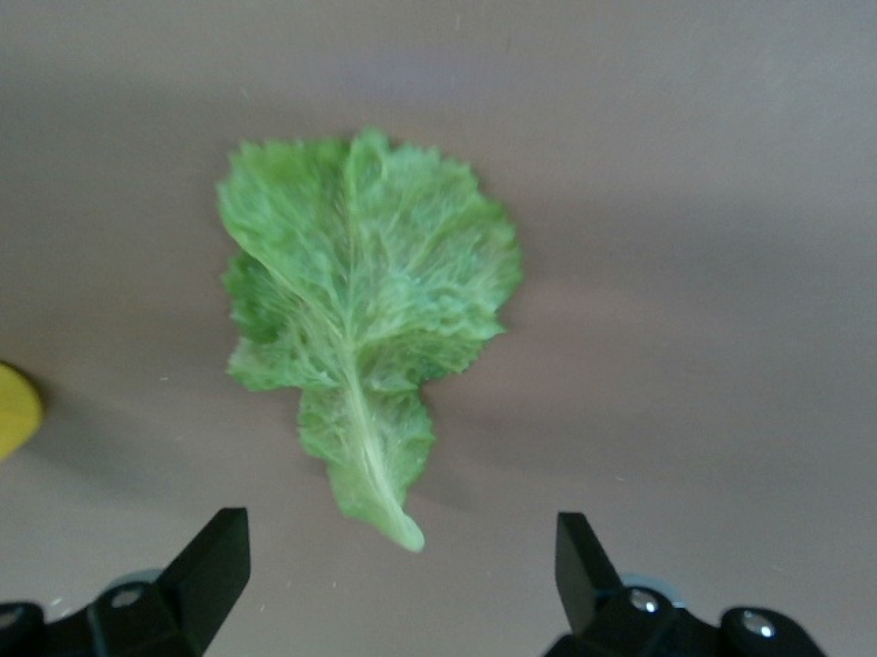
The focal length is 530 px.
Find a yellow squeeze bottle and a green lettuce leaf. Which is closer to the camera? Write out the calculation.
Yellow squeeze bottle: at (15, 408), depth ≈ 23.5 cm
Green lettuce leaf: at (363, 314), depth ≈ 20.0 cm
Depths: 20.0 < 23.5
Closer: green lettuce leaf
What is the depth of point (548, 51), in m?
0.182
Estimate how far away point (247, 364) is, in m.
0.220
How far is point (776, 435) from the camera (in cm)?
24.4
